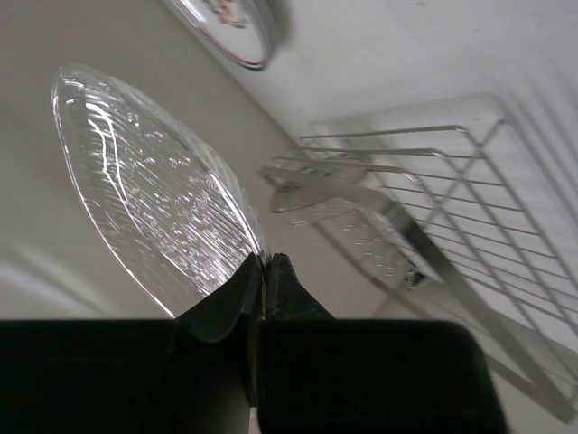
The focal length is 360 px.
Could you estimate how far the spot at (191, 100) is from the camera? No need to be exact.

68 centimeters.

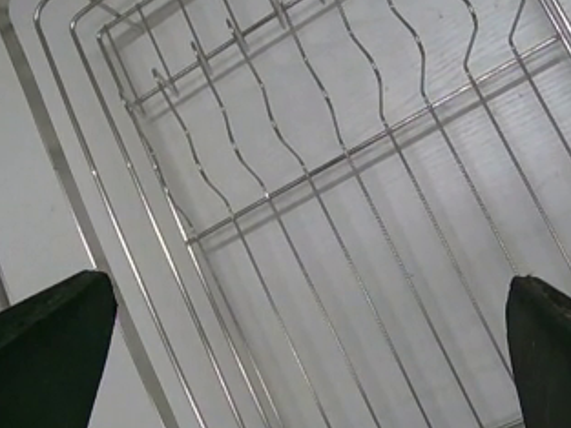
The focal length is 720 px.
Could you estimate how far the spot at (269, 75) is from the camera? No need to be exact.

50 centimeters.

